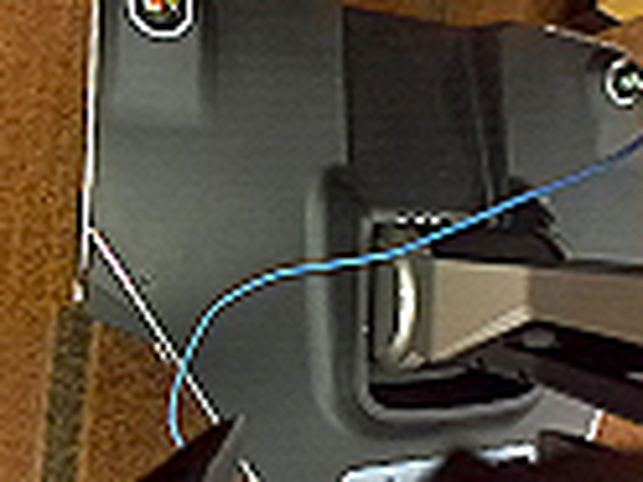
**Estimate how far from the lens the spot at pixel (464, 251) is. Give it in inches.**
Approx. 15.1 in.

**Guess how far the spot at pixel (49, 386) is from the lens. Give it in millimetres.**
Approx. 630 mm.

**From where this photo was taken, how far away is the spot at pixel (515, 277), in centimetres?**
Approx. 29.1 cm.

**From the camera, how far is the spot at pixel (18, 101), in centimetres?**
Approx. 60.8 cm.

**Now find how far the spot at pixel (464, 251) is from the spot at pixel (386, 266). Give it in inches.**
Approx. 2.6 in.

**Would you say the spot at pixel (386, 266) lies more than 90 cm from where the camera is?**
No.

